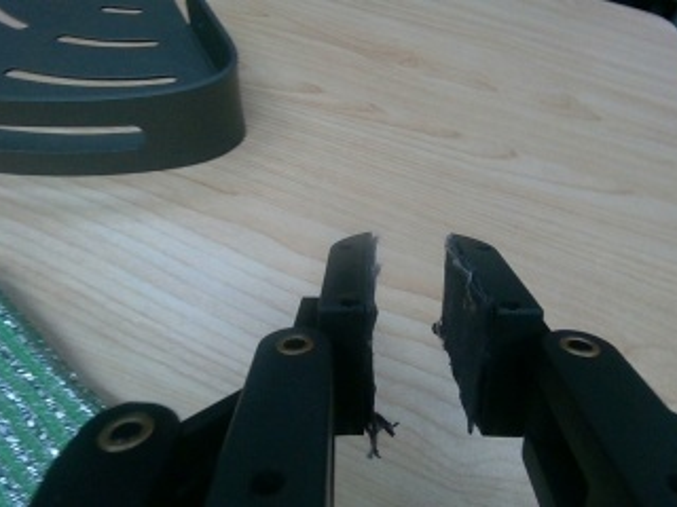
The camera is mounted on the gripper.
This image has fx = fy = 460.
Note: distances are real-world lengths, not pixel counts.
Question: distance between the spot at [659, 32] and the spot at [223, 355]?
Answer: My estimate is 42.5 cm.

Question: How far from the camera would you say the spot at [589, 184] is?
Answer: The depth is 24.2 cm.

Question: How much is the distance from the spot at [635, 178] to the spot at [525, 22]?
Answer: Looks like 17.2 cm.

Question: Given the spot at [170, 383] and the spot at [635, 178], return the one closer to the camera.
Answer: The spot at [170, 383] is nearer the lens.

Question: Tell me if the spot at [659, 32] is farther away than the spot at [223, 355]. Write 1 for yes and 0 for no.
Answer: 1

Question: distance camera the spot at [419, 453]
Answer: Roughly 15.4 cm from the viewpoint.

